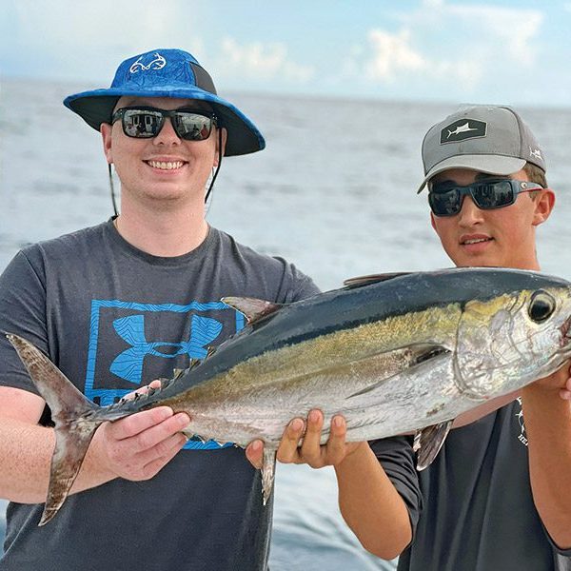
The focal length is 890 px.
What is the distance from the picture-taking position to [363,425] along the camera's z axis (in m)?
2.58

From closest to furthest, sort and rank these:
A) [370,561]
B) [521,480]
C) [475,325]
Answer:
[475,325]
[521,480]
[370,561]

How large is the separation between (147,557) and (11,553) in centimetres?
48

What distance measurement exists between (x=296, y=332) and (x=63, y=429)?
778 mm

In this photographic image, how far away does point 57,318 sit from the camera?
319 cm

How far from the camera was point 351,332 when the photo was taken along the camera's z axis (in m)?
2.56

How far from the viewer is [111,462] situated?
279cm

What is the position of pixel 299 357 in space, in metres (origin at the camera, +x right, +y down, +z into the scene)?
(0.04, 0.21, 2.60)

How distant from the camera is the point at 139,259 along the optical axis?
3348 millimetres

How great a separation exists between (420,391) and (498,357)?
9.2 inches

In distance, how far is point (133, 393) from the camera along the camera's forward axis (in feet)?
9.35

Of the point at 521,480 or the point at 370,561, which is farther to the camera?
the point at 370,561

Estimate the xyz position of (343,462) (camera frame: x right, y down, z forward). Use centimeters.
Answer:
(19, 58, 292)

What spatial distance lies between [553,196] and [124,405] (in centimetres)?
185

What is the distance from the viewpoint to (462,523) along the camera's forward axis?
3141 millimetres

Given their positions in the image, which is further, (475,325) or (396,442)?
(396,442)

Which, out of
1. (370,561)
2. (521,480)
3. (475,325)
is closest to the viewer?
(475,325)

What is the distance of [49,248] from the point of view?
10.8 ft

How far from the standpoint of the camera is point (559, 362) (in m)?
2.46

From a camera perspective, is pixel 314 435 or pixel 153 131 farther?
pixel 153 131

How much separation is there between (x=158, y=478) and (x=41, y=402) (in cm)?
49

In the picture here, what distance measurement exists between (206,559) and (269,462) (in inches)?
27.7

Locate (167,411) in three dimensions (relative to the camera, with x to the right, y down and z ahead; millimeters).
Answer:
(-355, 378, 2678)
